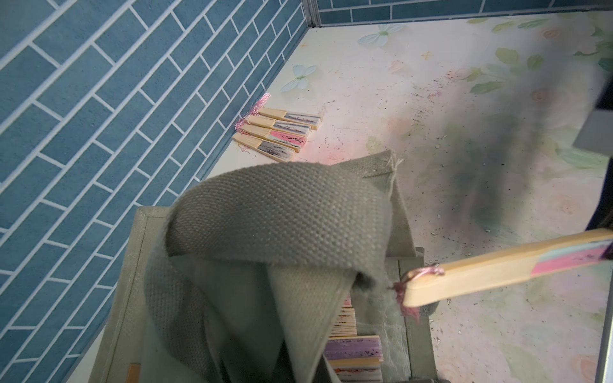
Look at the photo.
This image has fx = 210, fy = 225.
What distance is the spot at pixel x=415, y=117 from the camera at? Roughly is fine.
433 mm
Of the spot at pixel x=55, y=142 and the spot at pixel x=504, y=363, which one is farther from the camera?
the spot at pixel x=55, y=142
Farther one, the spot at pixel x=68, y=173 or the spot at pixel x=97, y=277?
the spot at pixel x=97, y=277
